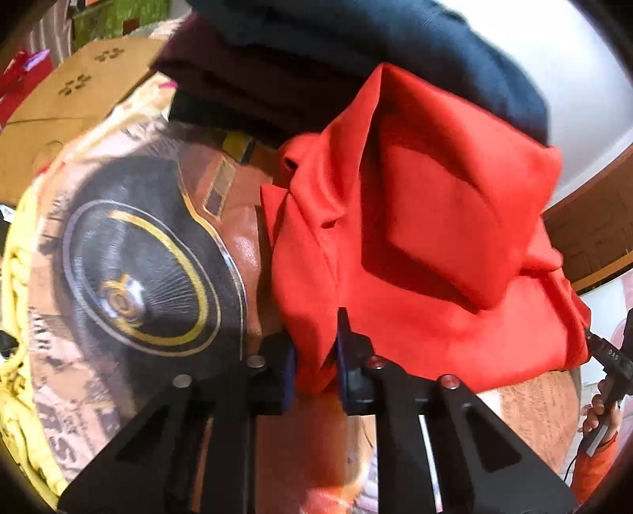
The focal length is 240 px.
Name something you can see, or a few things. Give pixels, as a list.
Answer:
- red garment [427,253]

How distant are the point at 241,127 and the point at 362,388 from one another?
0.192 metres

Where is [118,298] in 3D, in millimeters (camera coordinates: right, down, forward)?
(-100, 22, 91)

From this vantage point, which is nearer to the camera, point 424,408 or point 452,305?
point 424,408

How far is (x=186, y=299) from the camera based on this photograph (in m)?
0.112

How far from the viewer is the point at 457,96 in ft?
0.313

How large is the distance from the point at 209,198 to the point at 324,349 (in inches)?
4.31

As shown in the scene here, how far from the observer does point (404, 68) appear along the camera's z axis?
92mm

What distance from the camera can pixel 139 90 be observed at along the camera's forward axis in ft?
0.727

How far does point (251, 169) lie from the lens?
0.165 meters

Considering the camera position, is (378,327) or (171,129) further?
(171,129)

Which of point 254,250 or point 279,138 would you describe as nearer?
point 254,250

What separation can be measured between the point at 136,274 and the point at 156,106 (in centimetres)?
17.9

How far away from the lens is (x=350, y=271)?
0.128m

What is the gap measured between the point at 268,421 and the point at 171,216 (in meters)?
0.127

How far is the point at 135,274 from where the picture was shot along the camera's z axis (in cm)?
9.9

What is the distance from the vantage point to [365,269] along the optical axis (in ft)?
0.423

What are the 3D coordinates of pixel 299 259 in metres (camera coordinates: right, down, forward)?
(-0.007, 0.002, 0.102)
